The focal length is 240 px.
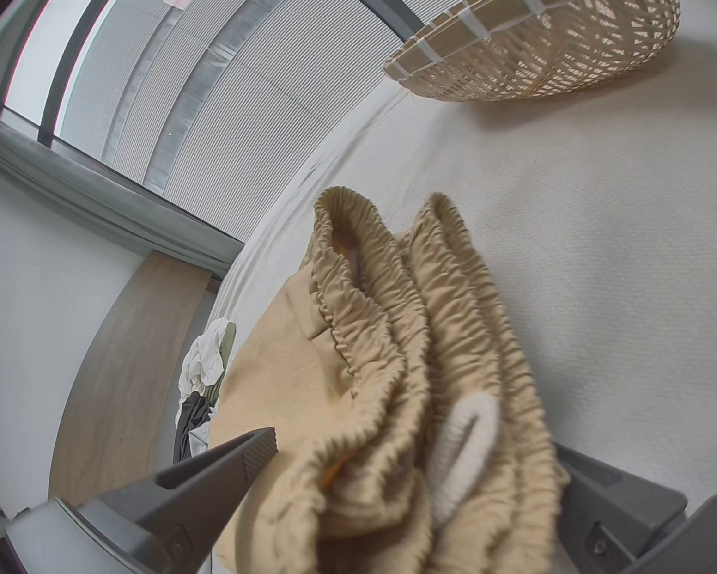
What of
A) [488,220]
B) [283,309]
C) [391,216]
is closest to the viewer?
[488,220]

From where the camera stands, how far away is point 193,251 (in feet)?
3.955

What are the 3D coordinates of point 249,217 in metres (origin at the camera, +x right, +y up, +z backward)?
(-0.594, 0.378, -1.247)

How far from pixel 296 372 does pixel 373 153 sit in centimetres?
28.9

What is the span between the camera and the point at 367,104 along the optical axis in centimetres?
59.9

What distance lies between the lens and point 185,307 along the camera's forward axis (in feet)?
3.611

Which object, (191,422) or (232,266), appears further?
(232,266)

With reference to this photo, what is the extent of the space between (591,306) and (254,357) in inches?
7.74

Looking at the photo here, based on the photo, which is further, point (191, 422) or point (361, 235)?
point (191, 422)

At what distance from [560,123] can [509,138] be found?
32 millimetres

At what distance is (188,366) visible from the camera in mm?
510

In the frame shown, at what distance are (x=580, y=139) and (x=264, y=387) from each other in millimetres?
230

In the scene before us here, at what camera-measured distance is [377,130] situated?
1.134 ft

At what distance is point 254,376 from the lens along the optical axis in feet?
0.525

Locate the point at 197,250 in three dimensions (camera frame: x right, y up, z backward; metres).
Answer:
(-0.891, 0.213, -1.211)

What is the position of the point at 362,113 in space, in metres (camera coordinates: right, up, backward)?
(0.000, 0.468, -0.579)

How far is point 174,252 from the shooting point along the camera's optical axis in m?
1.179

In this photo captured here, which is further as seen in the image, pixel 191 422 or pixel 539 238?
pixel 191 422

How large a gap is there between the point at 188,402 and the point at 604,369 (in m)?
0.615

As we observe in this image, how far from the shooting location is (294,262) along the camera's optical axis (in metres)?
0.337

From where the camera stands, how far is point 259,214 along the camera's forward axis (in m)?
1.241

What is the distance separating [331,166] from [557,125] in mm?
384

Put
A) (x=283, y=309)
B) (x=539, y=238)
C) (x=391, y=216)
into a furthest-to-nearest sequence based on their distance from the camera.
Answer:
(x=391, y=216) > (x=283, y=309) > (x=539, y=238)
